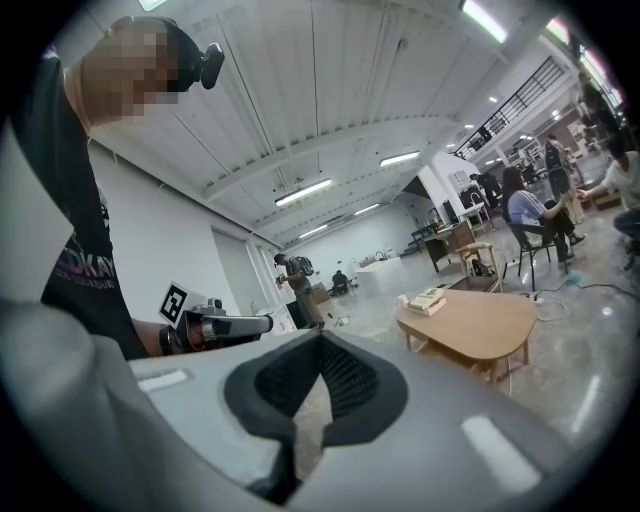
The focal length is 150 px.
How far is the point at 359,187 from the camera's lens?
437.6 centimetres

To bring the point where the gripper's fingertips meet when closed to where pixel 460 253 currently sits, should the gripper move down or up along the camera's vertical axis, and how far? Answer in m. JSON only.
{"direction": "up", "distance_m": 0.068}

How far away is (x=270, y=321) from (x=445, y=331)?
3.065 ft

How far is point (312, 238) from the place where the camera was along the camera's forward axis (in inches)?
203.21

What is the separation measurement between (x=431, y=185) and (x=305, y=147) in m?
4.82

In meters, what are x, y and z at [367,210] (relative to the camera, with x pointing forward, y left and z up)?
(5.215, -1.680, 1.613)

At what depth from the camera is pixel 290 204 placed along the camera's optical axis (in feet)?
12.57

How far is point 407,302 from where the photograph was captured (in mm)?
1143

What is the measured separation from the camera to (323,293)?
206.82 inches

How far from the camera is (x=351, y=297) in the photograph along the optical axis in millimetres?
4259

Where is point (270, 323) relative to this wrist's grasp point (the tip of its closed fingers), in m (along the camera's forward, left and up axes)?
(0.111, 0.071, -0.053)

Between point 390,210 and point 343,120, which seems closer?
point 343,120

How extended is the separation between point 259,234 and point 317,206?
192.6 cm

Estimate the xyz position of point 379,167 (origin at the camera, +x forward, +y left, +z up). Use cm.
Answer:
(372.6, -163.2, 244.7)

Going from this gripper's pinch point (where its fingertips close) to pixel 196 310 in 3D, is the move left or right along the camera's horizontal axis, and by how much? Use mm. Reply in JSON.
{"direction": "left", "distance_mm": 195}

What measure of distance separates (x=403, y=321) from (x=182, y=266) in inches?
88.20

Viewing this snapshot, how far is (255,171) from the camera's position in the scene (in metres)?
1.97

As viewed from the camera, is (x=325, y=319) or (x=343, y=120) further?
(x=325, y=319)

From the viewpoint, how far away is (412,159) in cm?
392.2

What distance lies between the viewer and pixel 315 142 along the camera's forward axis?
2010 millimetres

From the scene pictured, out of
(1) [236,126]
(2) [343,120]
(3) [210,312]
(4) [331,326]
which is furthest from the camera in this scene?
(4) [331,326]

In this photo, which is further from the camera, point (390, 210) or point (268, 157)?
point (390, 210)

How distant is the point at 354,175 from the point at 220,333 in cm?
428.7

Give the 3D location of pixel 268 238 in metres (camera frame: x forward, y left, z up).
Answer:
(4.759, 1.706, 0.542)

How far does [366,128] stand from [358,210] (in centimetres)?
314.1

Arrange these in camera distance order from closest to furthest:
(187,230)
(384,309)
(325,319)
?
1. (187,230)
2. (384,309)
3. (325,319)

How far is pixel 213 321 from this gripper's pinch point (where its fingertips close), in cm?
18.7
